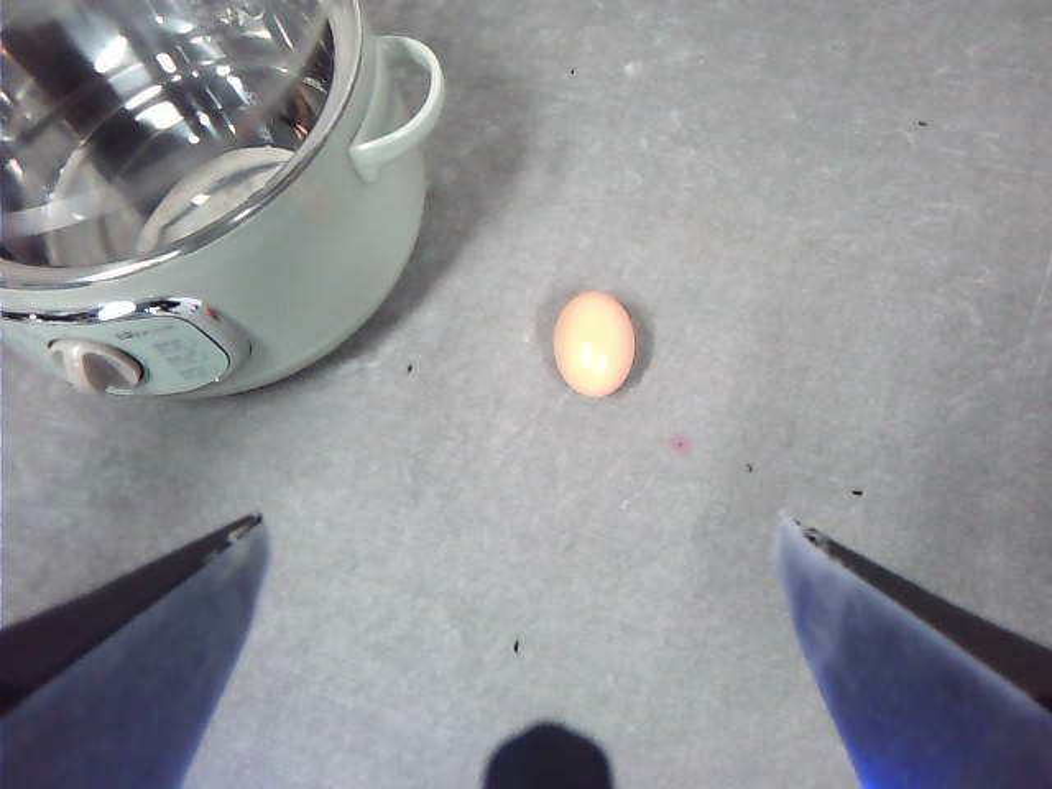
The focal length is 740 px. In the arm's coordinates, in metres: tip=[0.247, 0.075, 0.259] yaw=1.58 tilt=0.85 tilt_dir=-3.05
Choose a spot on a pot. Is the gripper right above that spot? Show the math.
Pot: at (214, 163)
Spot straight below the gripper: (576, 680)
Offset right in the picture: about -0.219 m
Offset up in the picture: about 0.294 m
Picture right, in the arm's axes = (cos(yaw), sin(yaw)) = (cos(1.58), sin(1.58)) = (-0.009, 1.000)
Picture up, in the arm's axes = (-sin(yaw), cos(yaw)) = (-1.000, -0.009)
Move = offset right * picture right + offset up * picture up = -0.219 * (-0.009, 1.000) + 0.294 * (-1.000, -0.009) = (-0.292, -0.222) m
Goal = tip + move = (0.247, 0.075) + (-0.292, -0.222) = (-0.045, -0.147) m
Distance to move = sqrt((-0.292)^2 + (-0.222)^2) = 0.367 m
Lined up (within 0.02 m)? 0.367 >= 0.02, so no
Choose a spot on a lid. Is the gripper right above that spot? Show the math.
Lid: at (158, 119)
Spot straight below the gripper: (576, 680)
Offset right in the picture: about -0.241 m
Offset up in the picture: about 0.301 m
Picture right, in the arm's axes = (cos(yaw), sin(yaw)) = (cos(1.58), sin(1.58)) = (-0.009, 1.000)
Picture up, in the arm's axes = (-sin(yaw), cos(yaw)) = (-1.000, -0.009)
Move = offset right * picture right + offset up * picture up = -0.241 * (-0.009, 1.000) + 0.301 * (-1.000, -0.009) = (-0.299, -0.244) m
Goal = tip + move = (0.247, 0.075) + (-0.299, -0.244) = (-0.052, -0.169) m
Distance to move = sqrt((-0.299)^2 + (-0.244)^2) = 0.386 m
Lined up (within 0.02 m)? 0.386 >= 0.02, so no
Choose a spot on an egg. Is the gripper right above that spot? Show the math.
Egg: at (594, 344)
Spot straight below the gripper: (576, 680)
Offset right in the picture: about 0.011 m
Offset up in the picture: about 0.155 m
Picture right, in the arm's axes = (cos(yaw), sin(yaw)) = (cos(1.58), sin(1.58)) = (-0.009, 1.000)
Picture up, in the arm's axes = (-sin(yaw), cos(yaw)) = (-1.000, -0.009)
Move = offset right * picture right + offset up * picture up = 0.011 * (-0.009, 1.000) + 0.155 * (-1.000, -0.009) = (-0.155, 0.010) m
Goal = tip + move = (0.247, 0.075) + (-0.155, 0.010) = (0.092, 0.085) m
Distance to move = sqrt((-0.155)^2 + 0.010^2) = 0.155 m
Lined up (within 0.02 m)? 0.155 >= 0.02, so no
